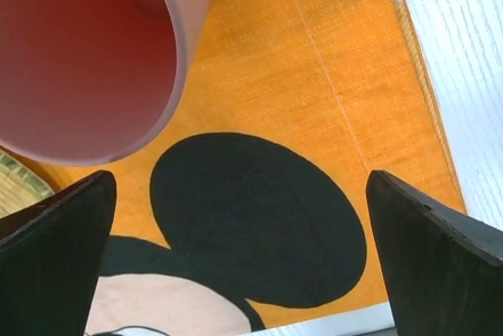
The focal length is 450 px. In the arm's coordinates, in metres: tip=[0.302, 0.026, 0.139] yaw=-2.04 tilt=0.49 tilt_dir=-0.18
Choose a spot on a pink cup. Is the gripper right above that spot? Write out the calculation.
Pink cup: at (59, 22)
Where the gripper would land: (274, 67)
Offset right in the image ≈ -0.088 m
Offset up in the image ≈ 0.038 m
Image right, in the arm's axes = (cos(yaw), sin(yaw)) = (cos(-2.04), sin(-2.04)) = (-0.452, -0.892)
Image up, in the arm's axes = (-sin(yaw), cos(yaw)) = (0.892, -0.452)
Move = offset right × image right + offset up × image up = -0.088 × (-0.452, -0.892) + 0.038 × (0.892, -0.452) = (0.074, 0.061) m
Goal = tip + move = (0.302, 0.026) + (0.074, 0.061) = (0.376, 0.087) m
Length of the move = √(0.074² + 0.061²) = 0.096 m
Lined up (within 0.02 m)? 0.096 ≥ 0.02, so no
